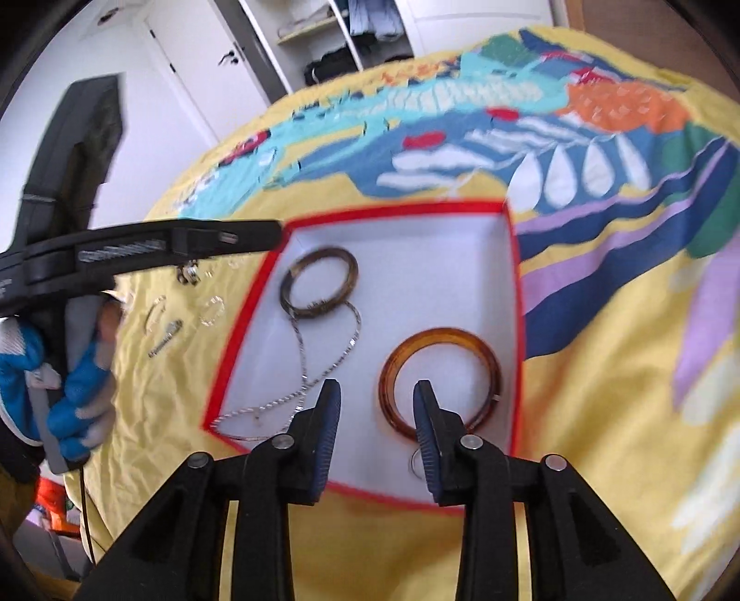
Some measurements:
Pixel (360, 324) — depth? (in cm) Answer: 21.7 cm
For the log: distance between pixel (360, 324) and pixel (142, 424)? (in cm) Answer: 29.9 cm
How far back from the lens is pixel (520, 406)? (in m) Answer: 0.118 m
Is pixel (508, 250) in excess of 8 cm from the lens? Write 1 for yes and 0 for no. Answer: 1
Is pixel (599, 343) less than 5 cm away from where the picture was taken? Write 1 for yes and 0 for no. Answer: 0
